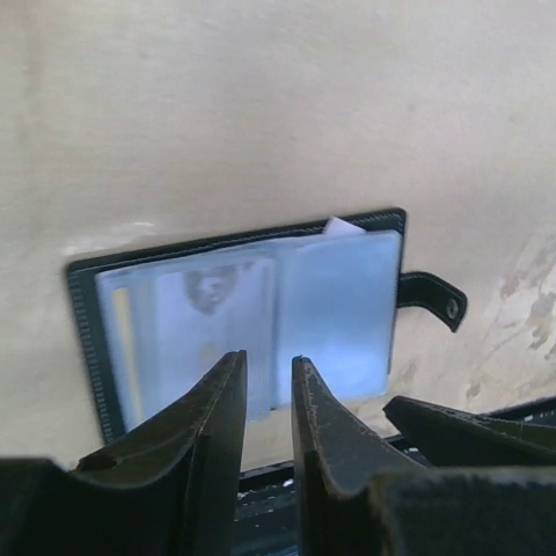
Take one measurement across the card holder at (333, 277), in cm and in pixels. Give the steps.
True size ≈ 18.7 cm
Edges: (83, 352), (459, 290)
Size in the image = √((459 - 83)² + (352 - 290)²) = 381 px
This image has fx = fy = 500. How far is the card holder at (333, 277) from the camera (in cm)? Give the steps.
Depth = focal length · true size / size in the image = 500 · 18.7 / 381 = 24.5 cm
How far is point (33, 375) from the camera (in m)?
0.203
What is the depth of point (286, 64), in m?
0.197
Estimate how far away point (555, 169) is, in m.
0.293
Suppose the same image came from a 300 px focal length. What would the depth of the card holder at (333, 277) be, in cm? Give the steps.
Depth = focal length · true size / size in the image = 300 · 18.7 / 381 = 14.7 cm
